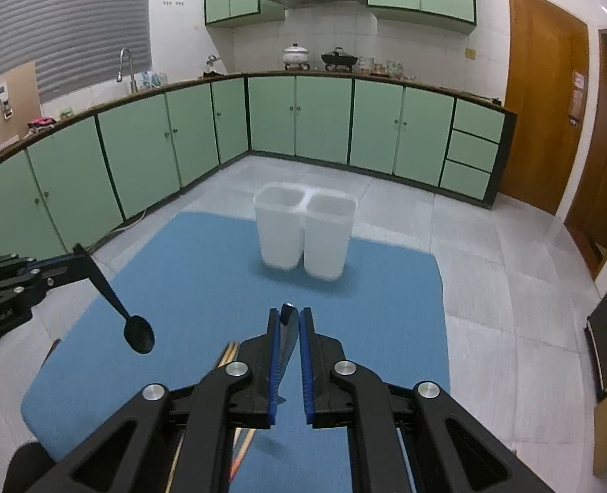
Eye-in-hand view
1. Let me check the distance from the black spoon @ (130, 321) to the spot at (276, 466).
0.7 ft or so.
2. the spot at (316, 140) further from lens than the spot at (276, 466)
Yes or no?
Yes.
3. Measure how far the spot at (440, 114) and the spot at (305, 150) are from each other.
I get 3.7 ft.
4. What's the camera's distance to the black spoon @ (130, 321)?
Roughly 0.7 ft.
